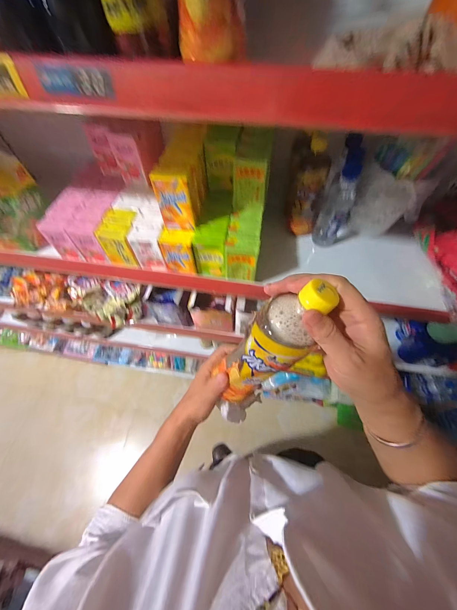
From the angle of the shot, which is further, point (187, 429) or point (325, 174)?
point (325, 174)

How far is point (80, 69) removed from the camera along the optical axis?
23.9 centimetres

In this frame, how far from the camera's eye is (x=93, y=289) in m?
0.76

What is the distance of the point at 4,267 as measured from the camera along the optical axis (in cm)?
88.0

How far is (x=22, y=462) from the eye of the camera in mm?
1197

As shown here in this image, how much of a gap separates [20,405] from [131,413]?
0.61 m

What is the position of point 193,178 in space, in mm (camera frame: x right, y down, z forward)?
(-64, -230, 440)

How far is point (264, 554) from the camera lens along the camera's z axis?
0.20 meters

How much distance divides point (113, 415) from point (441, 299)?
143.1 centimetres

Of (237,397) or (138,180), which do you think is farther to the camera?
(138,180)

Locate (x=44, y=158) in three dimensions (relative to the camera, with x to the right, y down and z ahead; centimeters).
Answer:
(-57.7, -46.1, 75.7)

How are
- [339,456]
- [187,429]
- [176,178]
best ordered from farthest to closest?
[339,456]
[176,178]
[187,429]

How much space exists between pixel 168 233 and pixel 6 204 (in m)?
0.38

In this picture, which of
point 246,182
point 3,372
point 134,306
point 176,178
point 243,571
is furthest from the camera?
point 3,372

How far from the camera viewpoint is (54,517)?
111.6cm

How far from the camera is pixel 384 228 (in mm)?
560

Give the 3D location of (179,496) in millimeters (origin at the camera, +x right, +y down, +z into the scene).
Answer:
(-56, 218, 274)

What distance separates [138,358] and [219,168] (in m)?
1.08

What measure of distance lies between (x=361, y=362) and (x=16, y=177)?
2.445 feet

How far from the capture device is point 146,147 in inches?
20.02

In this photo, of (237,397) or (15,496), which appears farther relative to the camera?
(15,496)

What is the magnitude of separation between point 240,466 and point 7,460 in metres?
1.54

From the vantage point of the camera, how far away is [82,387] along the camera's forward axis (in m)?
1.33
